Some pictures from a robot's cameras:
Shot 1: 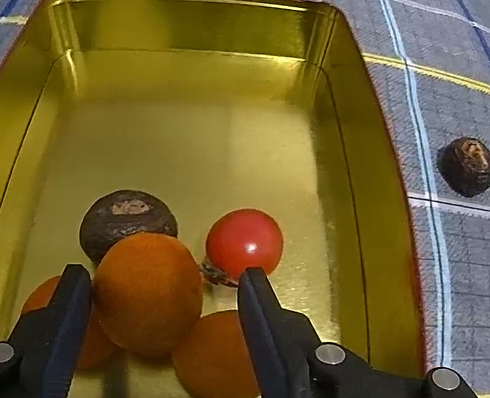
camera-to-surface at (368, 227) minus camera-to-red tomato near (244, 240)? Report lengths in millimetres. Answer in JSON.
{"estimate_mm": 27}

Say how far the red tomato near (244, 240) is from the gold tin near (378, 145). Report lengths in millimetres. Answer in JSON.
{"estimate_mm": 74}

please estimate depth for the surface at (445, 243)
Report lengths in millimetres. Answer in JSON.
{"estimate_mm": 202}

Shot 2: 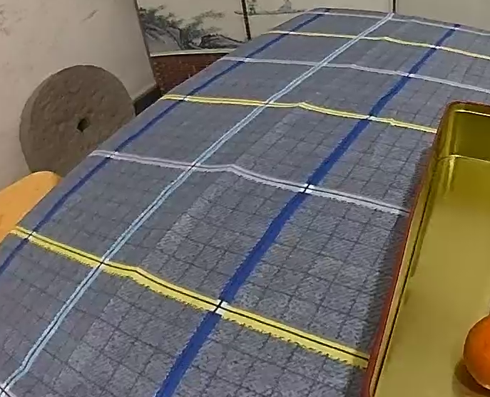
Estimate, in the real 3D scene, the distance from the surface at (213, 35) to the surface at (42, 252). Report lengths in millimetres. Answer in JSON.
{"estimate_mm": 1355}

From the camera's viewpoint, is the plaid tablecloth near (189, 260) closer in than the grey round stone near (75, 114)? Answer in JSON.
{"estimate": true}

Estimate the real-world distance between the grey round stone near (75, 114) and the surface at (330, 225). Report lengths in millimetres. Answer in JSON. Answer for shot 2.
{"estimate_mm": 1453}

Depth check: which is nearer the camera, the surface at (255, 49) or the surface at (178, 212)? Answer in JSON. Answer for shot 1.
{"estimate": "surface at (178, 212)"}

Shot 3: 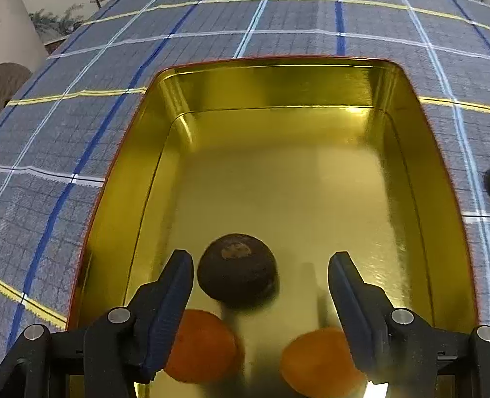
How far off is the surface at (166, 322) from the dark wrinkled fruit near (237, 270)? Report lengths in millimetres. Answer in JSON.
{"estimate_mm": 63}

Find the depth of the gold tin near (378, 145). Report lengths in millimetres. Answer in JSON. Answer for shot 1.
{"estimate_mm": 174}

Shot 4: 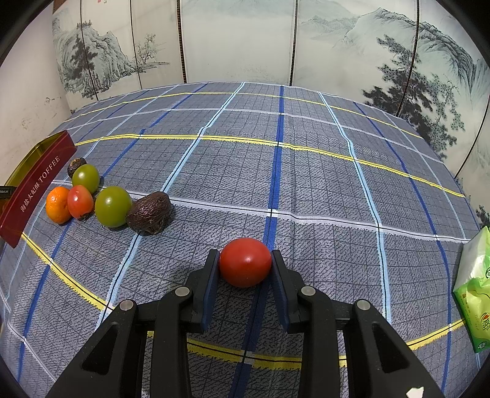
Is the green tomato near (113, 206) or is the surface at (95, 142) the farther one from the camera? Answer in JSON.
{"estimate": "surface at (95, 142)"}

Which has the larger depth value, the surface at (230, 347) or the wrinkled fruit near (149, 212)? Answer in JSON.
{"estimate": "wrinkled fruit near (149, 212)"}

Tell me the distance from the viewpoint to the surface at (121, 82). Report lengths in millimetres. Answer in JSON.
{"estimate_mm": 902}

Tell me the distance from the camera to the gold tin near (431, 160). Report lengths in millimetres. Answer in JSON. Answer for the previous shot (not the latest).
{"estimate_mm": 143}

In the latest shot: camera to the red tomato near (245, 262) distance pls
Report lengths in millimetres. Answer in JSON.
{"estimate_mm": 101}

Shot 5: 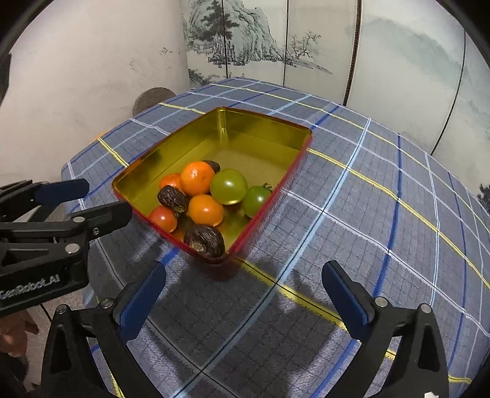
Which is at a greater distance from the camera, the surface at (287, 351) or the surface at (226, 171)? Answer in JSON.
{"estimate": "surface at (226, 171)"}

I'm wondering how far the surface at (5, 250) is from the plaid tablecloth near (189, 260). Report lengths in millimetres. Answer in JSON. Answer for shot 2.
{"estimate_mm": 191}

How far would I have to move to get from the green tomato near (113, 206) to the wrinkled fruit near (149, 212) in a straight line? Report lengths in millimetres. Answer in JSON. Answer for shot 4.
{"estimate_mm": 38}

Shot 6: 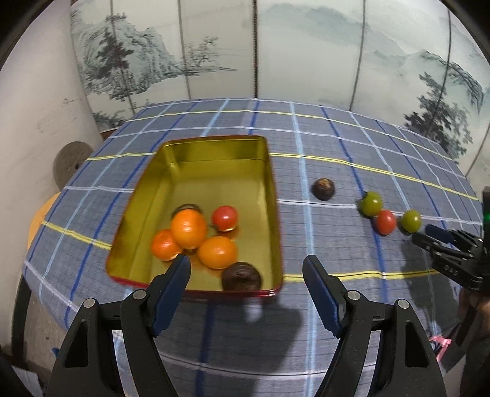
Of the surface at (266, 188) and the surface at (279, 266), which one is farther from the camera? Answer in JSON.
{"estimate": "surface at (266, 188)"}

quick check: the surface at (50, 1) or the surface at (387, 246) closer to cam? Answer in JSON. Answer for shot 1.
{"estimate": "surface at (387, 246)"}

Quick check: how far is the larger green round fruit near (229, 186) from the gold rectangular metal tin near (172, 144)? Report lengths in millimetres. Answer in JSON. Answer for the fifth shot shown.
{"estimate_mm": 142}

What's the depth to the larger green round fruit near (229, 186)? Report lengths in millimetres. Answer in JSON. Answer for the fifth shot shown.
{"estimate_mm": 182}

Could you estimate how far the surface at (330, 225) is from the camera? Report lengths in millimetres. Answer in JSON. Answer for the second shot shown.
{"estimate_mm": 270}

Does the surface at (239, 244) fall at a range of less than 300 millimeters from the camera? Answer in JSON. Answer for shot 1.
{"estimate": true}

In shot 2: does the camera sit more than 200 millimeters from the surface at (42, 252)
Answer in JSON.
{"estimate": true}

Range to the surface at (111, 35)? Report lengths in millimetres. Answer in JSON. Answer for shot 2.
{"estimate_mm": 1633}

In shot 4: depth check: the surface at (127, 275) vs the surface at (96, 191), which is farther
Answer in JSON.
{"estimate": "surface at (96, 191)"}

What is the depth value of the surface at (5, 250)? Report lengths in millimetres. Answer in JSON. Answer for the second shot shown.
{"estimate_mm": 344}

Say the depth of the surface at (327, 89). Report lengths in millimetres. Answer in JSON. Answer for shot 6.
{"estimate_mm": 738}

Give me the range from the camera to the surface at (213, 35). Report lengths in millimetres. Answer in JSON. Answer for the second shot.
{"estimate_mm": 1525}

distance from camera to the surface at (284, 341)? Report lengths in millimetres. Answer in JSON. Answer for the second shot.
{"estimate_mm": 211}

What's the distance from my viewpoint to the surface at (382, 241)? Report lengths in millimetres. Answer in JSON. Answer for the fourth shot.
{"estimate_mm": 133}

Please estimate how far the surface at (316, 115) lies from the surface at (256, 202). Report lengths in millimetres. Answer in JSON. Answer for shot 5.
{"estimate_mm": 348}

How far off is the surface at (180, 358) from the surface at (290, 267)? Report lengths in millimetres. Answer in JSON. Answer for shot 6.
{"estimate_mm": 157}

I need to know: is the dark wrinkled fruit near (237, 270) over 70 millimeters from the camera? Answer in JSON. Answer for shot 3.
{"estimate": true}

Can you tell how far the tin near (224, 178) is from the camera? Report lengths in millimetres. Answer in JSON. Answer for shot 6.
{"estimate_mm": 294}

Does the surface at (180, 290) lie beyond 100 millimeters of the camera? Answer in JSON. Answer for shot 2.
{"estimate": true}

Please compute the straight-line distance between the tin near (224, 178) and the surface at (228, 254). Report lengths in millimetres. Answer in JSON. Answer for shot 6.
{"estimate_mm": 144}

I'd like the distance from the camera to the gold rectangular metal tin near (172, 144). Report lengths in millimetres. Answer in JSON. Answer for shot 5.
{"estimate_mm": 258}

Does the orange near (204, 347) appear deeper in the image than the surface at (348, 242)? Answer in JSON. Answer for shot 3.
{"estimate": false}

